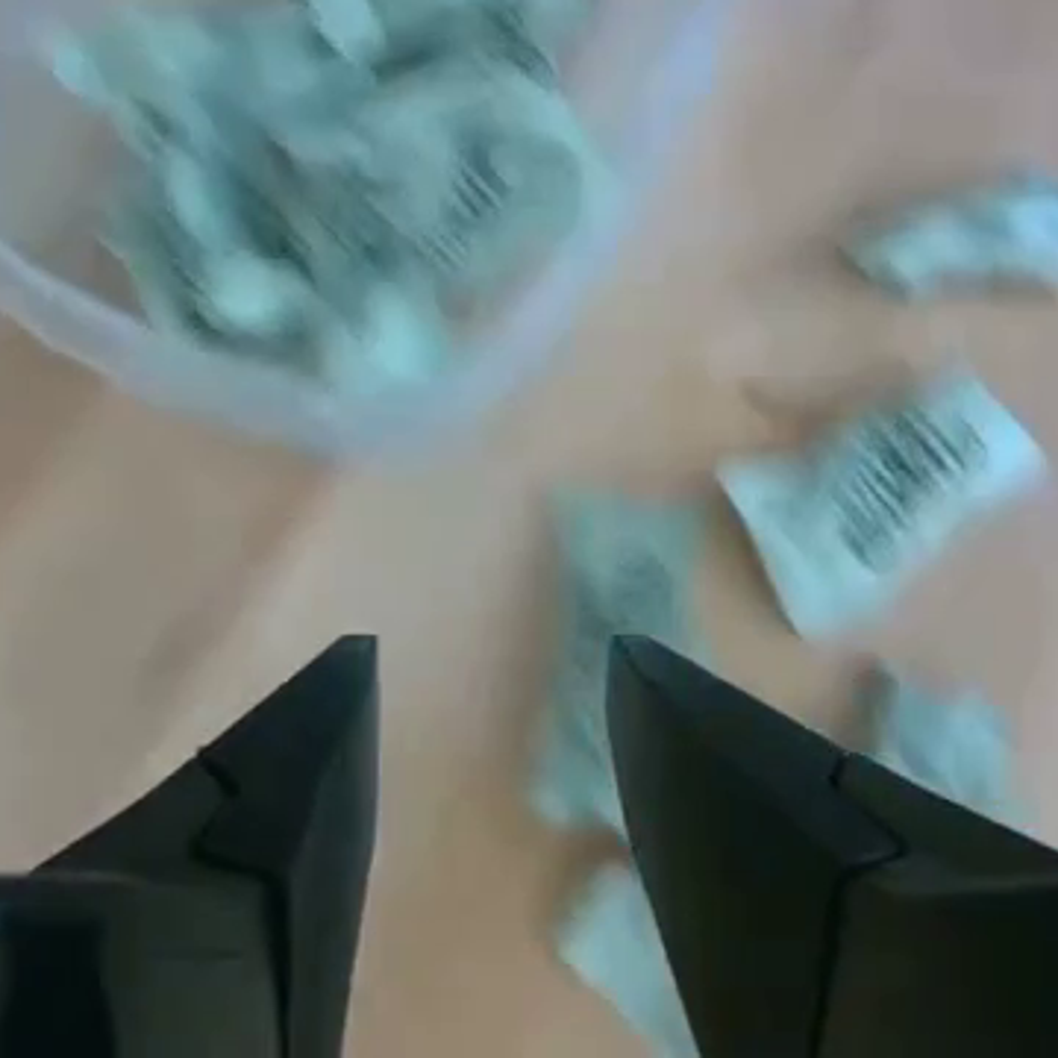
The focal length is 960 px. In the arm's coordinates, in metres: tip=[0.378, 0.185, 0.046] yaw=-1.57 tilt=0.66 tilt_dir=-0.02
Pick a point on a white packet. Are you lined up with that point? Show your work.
White packet: at (856, 509)
Going straight down, the gripper lands at: (480, 731)
Offset right in the picture ≈ 0.067 m
Offset up in the picture ≈ 0.038 m
Picture right, in the arm's axes = (cos(yaw), sin(yaw)) = (cos(-1.57), sin(-1.57)) = (0.001, -1.000)
Picture up, in the arm's axes = (-sin(yaw), cos(yaw)) = (1.000, 0.001)
Move = offset right * picture right + offset up * picture up = 0.067 * (0.001, -1.000) + 0.038 * (1.000, 0.001) = (0.038, -0.067) m
Goal = tip + move = (0.378, 0.185) + (0.038, -0.067) = (0.416, 0.118) m
Length of the move = sqrt(0.038^2 + (-0.067)^2) = 0.077 m
Lined up (within 0.02 m)? 0.077 >= 0.02, so no
